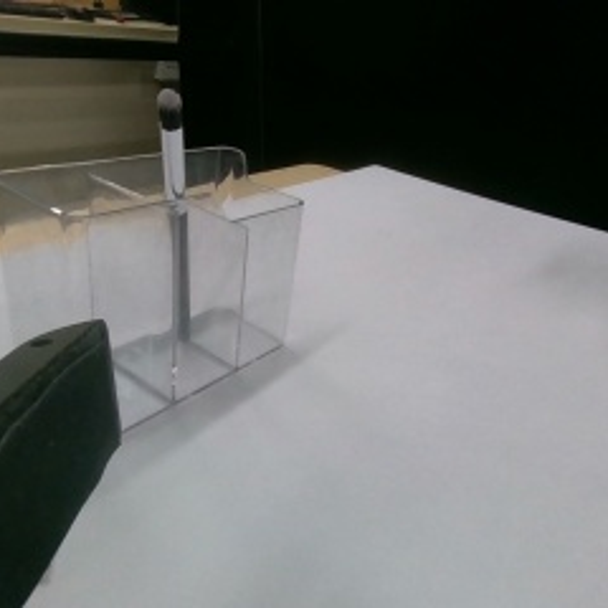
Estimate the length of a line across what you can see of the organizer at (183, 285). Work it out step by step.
Actual size ~ 13.0 cm
Edges: (9, 304), (291, 273)
Apparent size = sqrt((291 - 9)**2 + (304 - 273)**2) = 284 px
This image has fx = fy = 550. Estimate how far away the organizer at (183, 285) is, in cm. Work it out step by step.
Depth = focal length * actual size / apparent size = 550 * 13.0 / 284 = 25.2 cm
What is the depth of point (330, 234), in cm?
48.9
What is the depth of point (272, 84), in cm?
159.1
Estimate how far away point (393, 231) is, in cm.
51.3
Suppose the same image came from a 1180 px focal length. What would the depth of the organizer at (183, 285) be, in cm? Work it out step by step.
Depth = focal length * actual size / apparent size = 1180 * 13.0 / 284 = 54.0 cm
